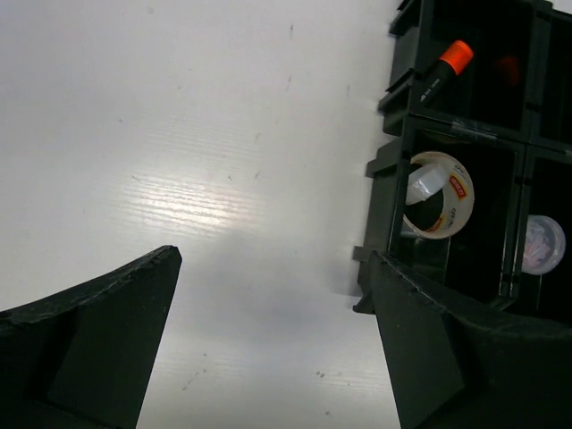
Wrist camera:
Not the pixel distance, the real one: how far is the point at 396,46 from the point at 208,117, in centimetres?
22.0 cm.

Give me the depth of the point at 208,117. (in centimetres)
34.9 cm.

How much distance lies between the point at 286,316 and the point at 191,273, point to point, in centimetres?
10.3 cm.

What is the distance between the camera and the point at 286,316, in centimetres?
35.3 cm.

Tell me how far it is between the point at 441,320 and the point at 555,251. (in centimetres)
35.1 cm.

